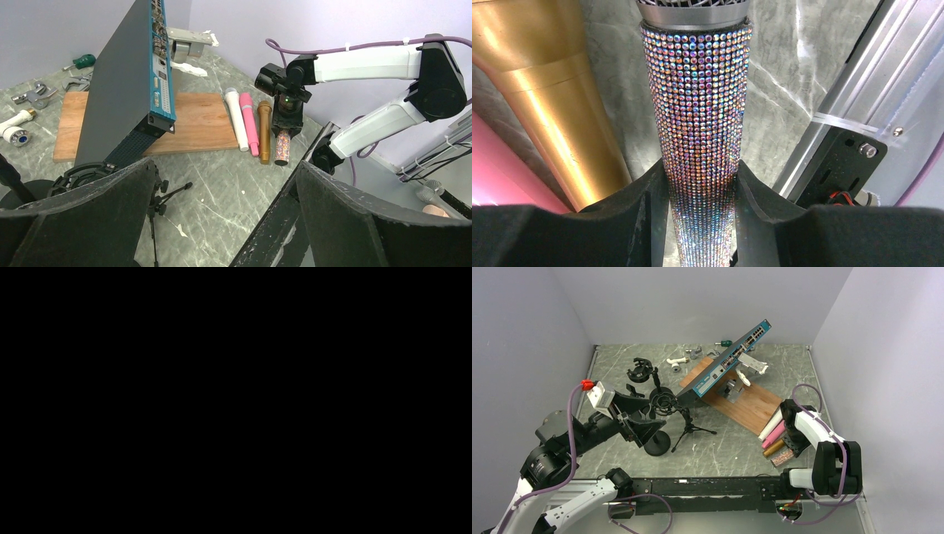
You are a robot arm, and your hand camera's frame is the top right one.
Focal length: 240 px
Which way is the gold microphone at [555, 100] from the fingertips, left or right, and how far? Should be 5.9cm to the left.
